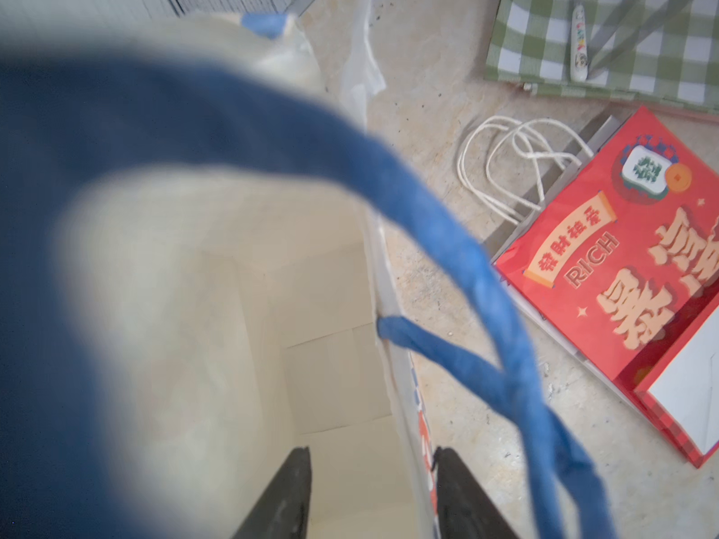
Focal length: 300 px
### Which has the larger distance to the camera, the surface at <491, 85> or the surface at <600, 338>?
The surface at <491, 85>

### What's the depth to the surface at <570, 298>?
28.7 cm

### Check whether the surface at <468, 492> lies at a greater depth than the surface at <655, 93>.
No

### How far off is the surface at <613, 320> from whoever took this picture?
28.3 cm

